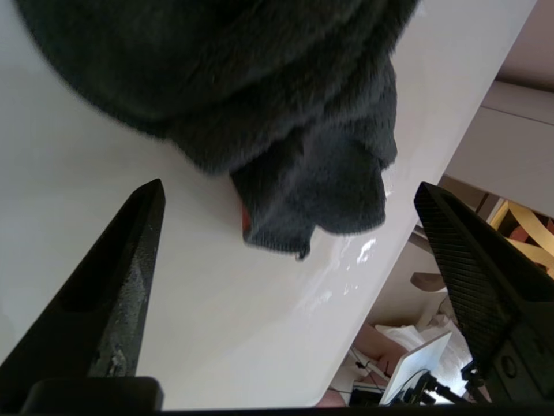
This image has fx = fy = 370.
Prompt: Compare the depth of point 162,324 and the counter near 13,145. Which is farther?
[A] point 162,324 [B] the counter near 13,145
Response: [A] point 162,324

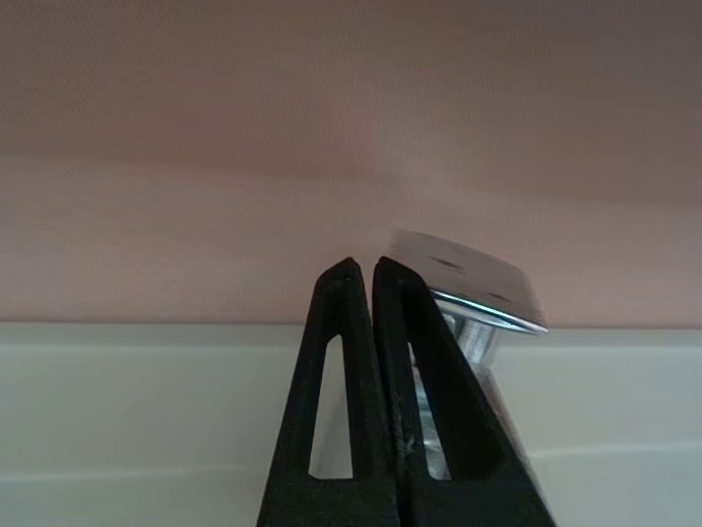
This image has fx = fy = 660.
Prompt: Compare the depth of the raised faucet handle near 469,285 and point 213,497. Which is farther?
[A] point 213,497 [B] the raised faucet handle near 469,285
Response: [A] point 213,497

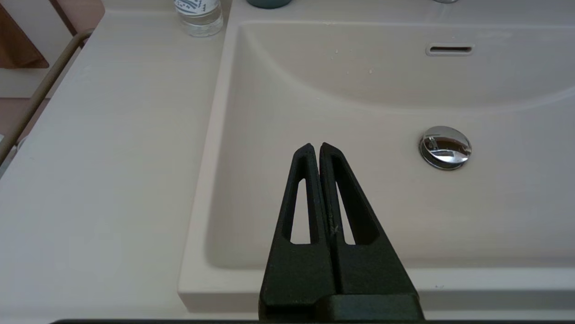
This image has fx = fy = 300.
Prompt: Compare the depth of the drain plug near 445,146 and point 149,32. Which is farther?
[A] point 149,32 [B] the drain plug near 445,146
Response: [A] point 149,32

